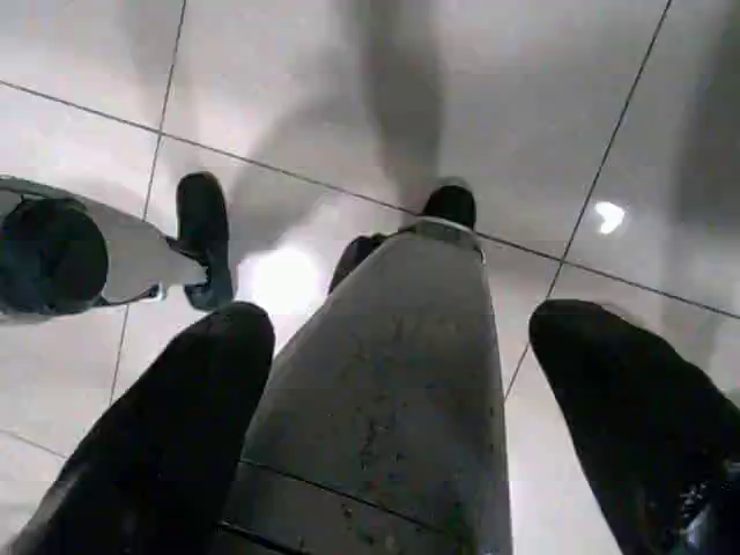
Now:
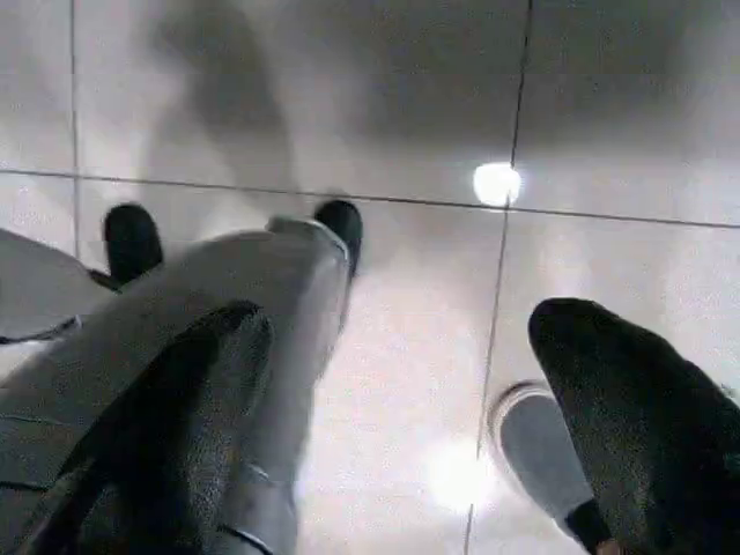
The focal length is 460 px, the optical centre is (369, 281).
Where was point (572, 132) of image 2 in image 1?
[648, 193]
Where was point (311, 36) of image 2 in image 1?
[386, 41]
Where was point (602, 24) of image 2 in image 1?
[719, 77]
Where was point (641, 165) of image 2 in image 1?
[723, 247]
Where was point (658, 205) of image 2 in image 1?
[733, 295]
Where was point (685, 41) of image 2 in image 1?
out of view
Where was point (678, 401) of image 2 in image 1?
on the gripper
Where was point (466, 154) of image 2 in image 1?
[521, 193]
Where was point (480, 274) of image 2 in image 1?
[508, 319]
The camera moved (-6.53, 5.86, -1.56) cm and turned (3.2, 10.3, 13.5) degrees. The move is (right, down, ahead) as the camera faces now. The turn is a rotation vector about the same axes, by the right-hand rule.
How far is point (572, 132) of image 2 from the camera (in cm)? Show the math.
Match in image 1: (648, 193)
Lens distortion: small
With the camera's turn undone = (648, 193) rotated by (-3.2, -10.3, -13.5) degrees = (521, 178)
Shift in x = 521 − 572 = -51 px
Pixels from centre = 521 − 369 = 152 px
Depth = (focal length × move right − pixels from centre × move ahead) / shift = (460 × (-6.53) − 152 × (-1.56)) / (-51) = (-3003.8 − (-237.12)) / (-51) = -2766.68 / (-51) = 54.2 cm
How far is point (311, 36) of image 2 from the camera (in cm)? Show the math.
Match in image 1: (386, 41)
Lens distortion: small
With the camera's turn undone = (386, 41) rotated by (-3.2, -10.3, -13.5) degrees = (251, 80)
Shift in x = 251 − 311 = -60 px
Pixels from centre = 251 − 369 = -118 px
Depth = (focal length × move right − pixels from centre × move ahead) / shift = (460 × (-6.53) − (-118) × (-1.56)) / (-60) = (-3003.8 − 184.08) / (-60) = -3187.88 / (-60) = 53.1 cm
